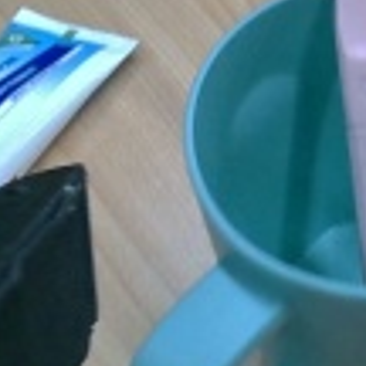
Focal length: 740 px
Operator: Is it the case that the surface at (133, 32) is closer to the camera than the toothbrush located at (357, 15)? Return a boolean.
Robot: False
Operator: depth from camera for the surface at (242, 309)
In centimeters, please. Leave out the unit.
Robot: 14
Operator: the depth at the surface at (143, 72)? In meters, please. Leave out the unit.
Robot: 0.31
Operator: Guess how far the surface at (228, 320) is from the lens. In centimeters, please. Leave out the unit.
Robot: 14
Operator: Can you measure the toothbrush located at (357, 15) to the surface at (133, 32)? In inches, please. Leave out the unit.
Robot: 7
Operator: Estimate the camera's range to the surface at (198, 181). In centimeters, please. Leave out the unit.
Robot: 14
